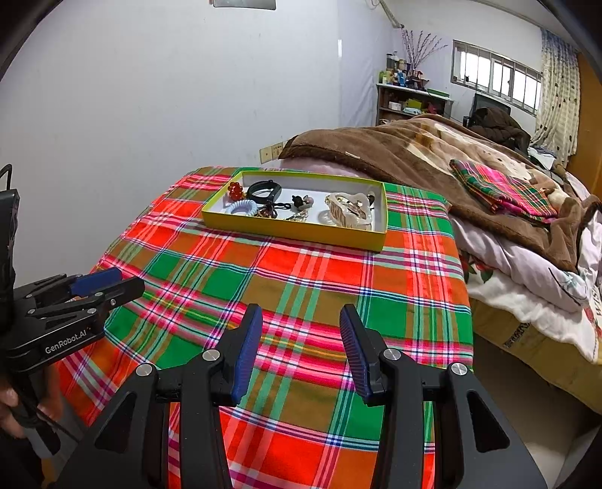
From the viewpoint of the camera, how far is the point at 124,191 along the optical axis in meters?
0.73

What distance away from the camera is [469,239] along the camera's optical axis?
1.332 feet

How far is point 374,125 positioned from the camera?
6.669 ft

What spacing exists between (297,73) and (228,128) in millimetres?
584

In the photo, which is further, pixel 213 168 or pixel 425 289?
pixel 213 168

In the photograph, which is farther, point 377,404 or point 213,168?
point 213,168

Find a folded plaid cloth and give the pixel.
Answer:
(500, 188)

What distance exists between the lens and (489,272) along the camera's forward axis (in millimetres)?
387

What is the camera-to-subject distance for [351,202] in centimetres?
32.8

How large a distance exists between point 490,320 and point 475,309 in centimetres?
5.6

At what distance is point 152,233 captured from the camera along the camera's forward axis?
0.35 m

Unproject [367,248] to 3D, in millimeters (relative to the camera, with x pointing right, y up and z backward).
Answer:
(90, 6, -298)

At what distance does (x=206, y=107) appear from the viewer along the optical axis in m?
0.84

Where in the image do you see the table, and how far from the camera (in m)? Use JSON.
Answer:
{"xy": [425, 301], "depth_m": 0.233}

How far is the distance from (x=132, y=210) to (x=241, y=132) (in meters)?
0.66

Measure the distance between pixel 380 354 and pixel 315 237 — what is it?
0.24 m

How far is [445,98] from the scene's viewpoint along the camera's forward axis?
54.55 inches

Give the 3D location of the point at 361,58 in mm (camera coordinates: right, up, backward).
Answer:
(526, 1642, -1397)

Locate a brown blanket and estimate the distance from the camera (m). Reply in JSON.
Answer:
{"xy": [414, 158], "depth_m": 0.586}

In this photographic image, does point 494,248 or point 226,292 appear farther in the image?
point 494,248
